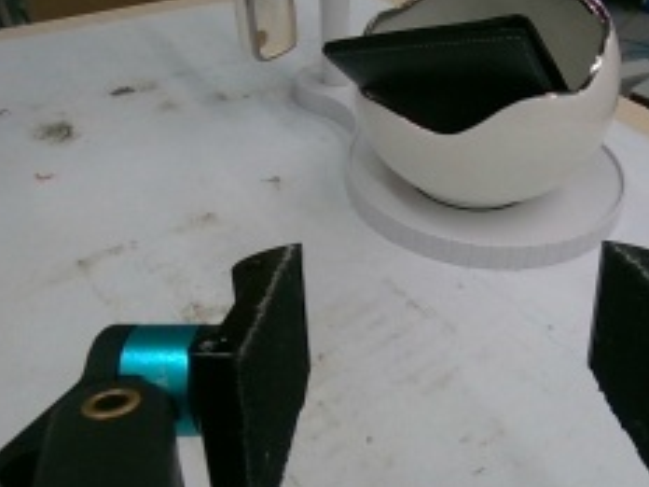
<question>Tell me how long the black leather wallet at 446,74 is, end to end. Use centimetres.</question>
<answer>The actual length of the black leather wallet at 446,74 is close to 9.2 centimetres.</answer>
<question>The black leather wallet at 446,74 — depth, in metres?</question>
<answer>Relative to the camera, the black leather wallet at 446,74 sits at a depth of 0.267 metres.</answer>
